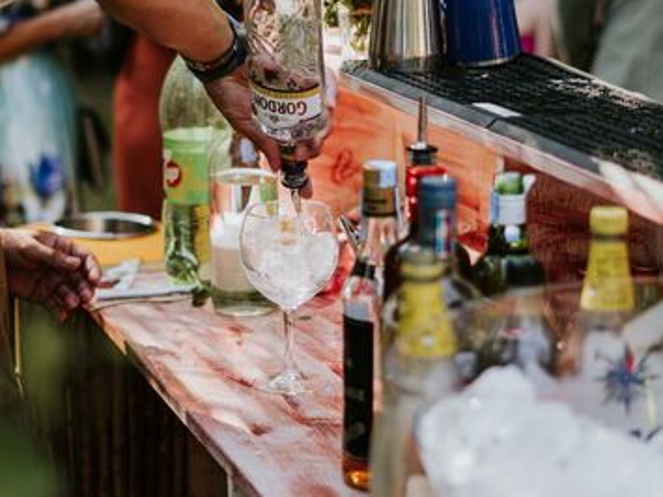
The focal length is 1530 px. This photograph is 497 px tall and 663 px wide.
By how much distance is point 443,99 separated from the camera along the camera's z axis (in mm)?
2226

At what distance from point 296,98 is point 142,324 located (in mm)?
555

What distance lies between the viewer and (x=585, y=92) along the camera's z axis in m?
2.27

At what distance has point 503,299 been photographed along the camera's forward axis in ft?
4.70

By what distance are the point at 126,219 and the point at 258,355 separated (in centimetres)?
96

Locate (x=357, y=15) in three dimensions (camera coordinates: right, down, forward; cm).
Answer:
(4, -40, 263)

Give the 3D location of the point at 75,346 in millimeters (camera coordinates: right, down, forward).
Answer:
(-455, 175, 2714)

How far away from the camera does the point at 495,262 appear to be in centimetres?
183

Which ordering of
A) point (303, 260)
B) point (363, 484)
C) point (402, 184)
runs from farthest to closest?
point (402, 184) → point (303, 260) → point (363, 484)

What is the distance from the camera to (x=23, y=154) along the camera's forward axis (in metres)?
4.62

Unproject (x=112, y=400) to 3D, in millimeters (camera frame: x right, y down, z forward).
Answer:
(-408, 284, 2851)

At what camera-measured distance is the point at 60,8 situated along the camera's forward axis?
4648mm

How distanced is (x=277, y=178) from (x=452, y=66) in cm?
38

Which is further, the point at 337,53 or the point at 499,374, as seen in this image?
the point at 337,53

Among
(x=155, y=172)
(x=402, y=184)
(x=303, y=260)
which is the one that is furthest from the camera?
(x=155, y=172)

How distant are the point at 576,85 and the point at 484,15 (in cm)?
20

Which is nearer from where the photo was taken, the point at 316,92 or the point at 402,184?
the point at 316,92

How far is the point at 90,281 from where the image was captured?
2574 mm

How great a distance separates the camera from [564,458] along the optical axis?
4.14 ft

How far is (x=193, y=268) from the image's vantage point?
8.97 feet

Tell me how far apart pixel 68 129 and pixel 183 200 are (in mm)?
2060

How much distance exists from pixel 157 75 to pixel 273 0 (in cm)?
197

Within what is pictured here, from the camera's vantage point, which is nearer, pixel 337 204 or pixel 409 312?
pixel 409 312
